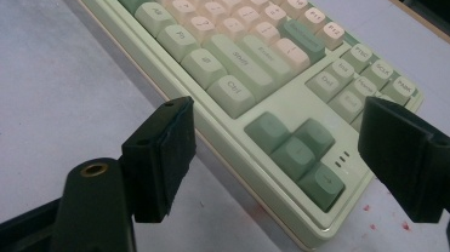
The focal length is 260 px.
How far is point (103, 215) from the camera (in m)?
0.053
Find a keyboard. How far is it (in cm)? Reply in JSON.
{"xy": [227, 38], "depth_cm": 16.6}
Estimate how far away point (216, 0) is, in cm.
19.2
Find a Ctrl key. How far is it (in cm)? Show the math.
Pixel: (227, 91)
Opposite edges: (219, 81), (245, 110)
Span in the image = √((245 − 219)² + (110 − 81)²) = 39 px
Physical span ≈ 2.1 cm
Depth = focal length × physical span / span in the image = 260 × 2.1 / 39 = 14.0 cm
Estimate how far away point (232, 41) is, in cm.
16.6
